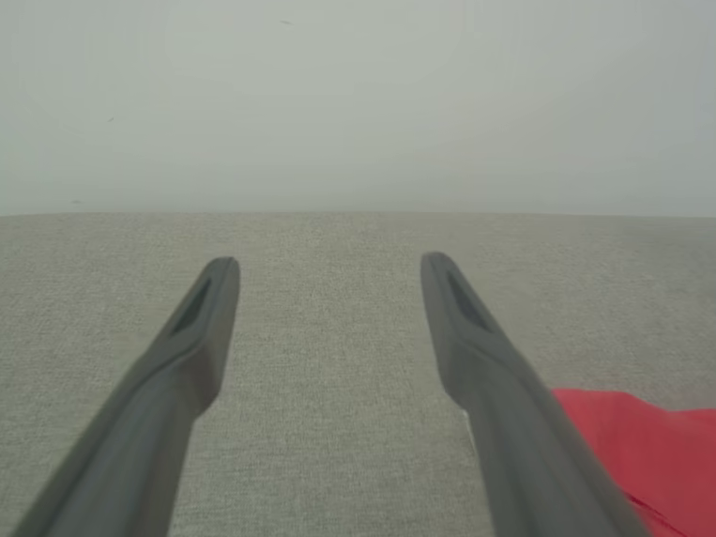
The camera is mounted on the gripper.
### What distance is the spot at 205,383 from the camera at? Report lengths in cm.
Roughly 8.3 cm from the viewpoint.

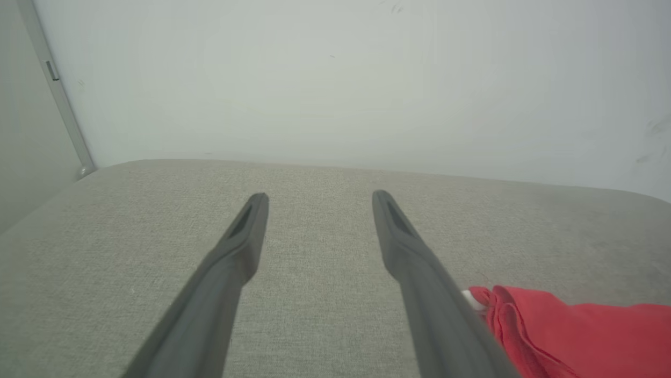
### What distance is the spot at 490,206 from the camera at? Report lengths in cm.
Roughly 38.2 cm from the viewpoint.

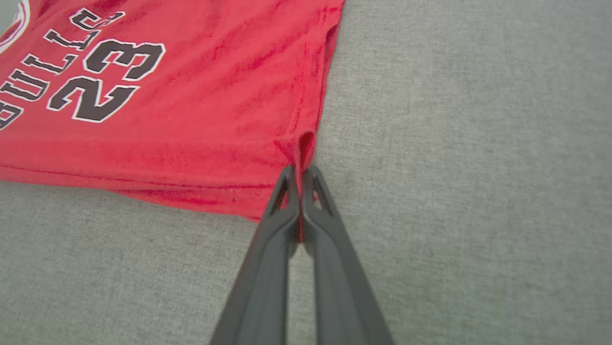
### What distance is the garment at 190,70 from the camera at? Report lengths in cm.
Roughly 21.6 cm from the viewpoint.

